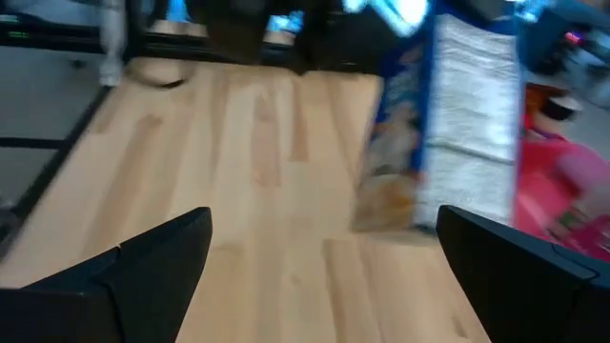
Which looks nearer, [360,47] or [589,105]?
[360,47]

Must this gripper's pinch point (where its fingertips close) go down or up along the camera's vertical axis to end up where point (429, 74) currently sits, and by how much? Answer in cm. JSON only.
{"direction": "up", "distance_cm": 5.8}

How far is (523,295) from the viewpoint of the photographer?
72 millimetres

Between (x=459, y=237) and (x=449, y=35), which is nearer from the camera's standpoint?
(x=459, y=237)

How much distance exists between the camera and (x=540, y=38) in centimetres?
284.4

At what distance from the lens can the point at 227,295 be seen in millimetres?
300

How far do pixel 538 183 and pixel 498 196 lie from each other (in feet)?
1.542

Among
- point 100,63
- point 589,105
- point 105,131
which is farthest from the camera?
point 589,105

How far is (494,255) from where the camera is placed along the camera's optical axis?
0.266 ft

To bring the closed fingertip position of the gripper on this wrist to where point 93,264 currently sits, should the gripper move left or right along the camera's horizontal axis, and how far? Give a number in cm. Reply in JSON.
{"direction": "left", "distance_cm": 5.5}

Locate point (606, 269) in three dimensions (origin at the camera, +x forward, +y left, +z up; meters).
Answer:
(0.063, -0.062, -0.020)

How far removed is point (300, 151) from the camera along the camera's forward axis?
1.528 ft

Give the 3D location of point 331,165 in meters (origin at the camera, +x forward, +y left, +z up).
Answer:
(0.452, -0.041, 0.006)

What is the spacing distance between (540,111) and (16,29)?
911mm

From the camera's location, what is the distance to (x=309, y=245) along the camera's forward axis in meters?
0.353

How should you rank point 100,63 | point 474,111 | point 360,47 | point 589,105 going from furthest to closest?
point 589,105, point 100,63, point 360,47, point 474,111

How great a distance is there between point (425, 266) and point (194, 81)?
0.481 m

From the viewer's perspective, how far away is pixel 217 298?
0.975ft

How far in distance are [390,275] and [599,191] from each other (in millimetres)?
250

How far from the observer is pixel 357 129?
1.721ft

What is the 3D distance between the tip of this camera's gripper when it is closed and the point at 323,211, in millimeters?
283

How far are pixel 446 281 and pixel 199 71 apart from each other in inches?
21.05

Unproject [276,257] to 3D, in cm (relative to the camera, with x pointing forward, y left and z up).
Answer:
(33.7, 2.8, -9.6)

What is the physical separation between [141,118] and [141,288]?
46.8cm

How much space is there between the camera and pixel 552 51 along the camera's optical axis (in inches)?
109.60

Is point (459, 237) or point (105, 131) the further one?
point (105, 131)

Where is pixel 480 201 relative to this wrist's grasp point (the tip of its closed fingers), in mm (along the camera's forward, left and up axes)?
(10, -58, 6)
